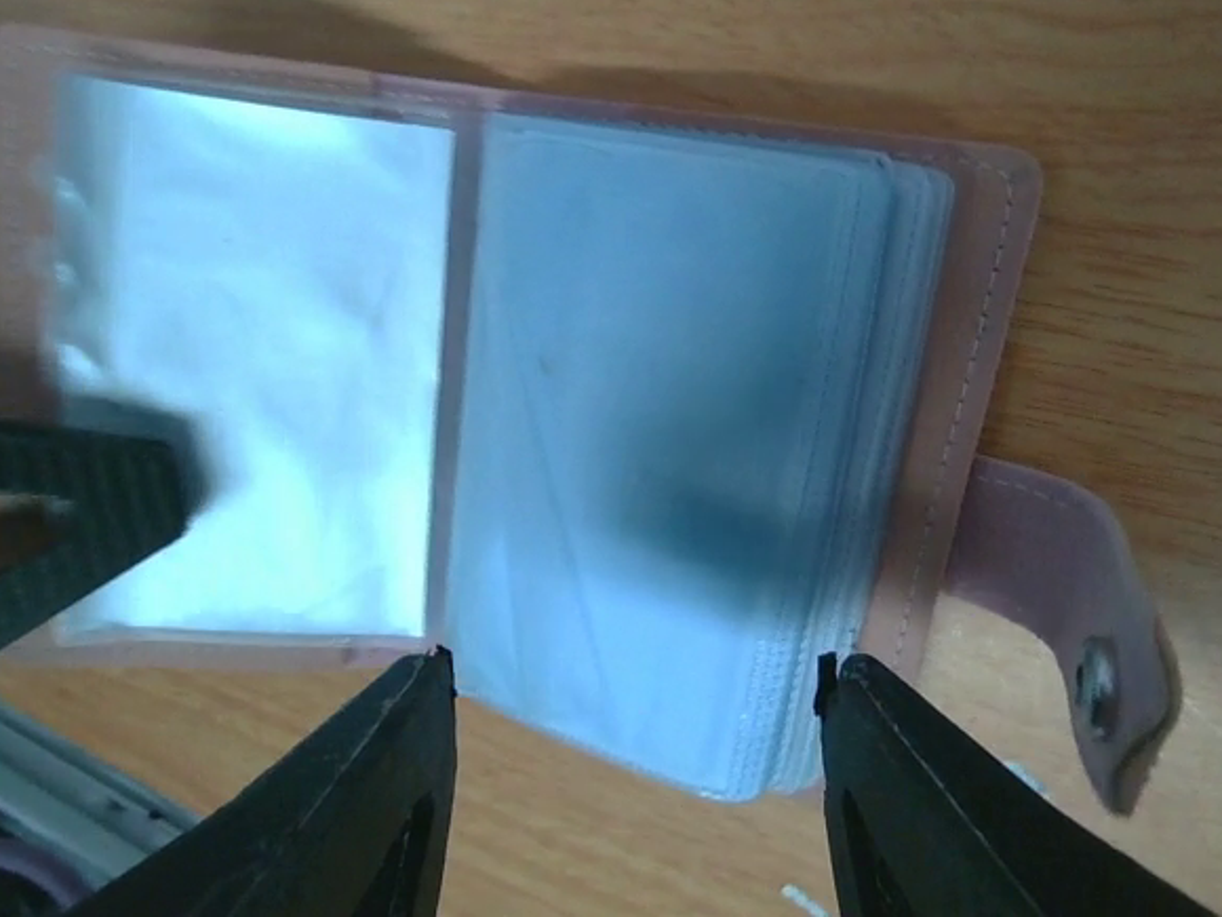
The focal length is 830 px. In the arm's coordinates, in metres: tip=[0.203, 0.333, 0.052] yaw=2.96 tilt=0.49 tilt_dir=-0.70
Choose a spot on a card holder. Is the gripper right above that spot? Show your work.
Card holder: at (968, 188)
Where the gripper would land: (711, 610)
Error right in the picture ≈ 0.028 m
Error up in the picture ≈ 0.058 m
Picture right, in the arm's axes = (cos(yaw), sin(yaw)) = (cos(2.96), sin(2.96)) = (-0.984, 0.181)
Picture up, in the arm's axes = (-sin(yaw), cos(yaw)) = (-0.181, -0.984)
Move = error right * picture right + error up * picture up = 0.028 * (-0.984, 0.181) + 0.058 * (-0.181, -0.984) = (-0.038, -0.052) m
New position = tip + move = (0.203, 0.333) + (-0.038, -0.052) = (0.165, 0.281) m
Length of the move = sqrt((-0.038)^2 + (-0.052)^2) = 0.064 m
Lined up (within 0.02 m)? 0.064 >= 0.02, so no
